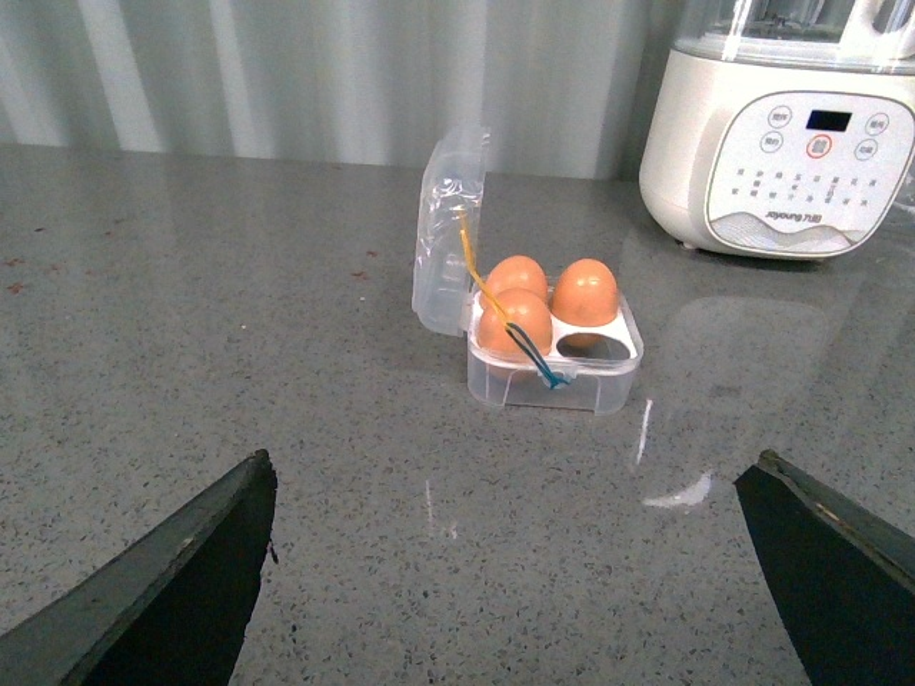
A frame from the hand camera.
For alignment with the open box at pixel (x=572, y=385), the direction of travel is right.
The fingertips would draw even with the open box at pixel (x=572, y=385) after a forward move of 7.4 inches.
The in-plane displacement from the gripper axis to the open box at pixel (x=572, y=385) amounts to 2.2 inches right and 4.1 inches down.
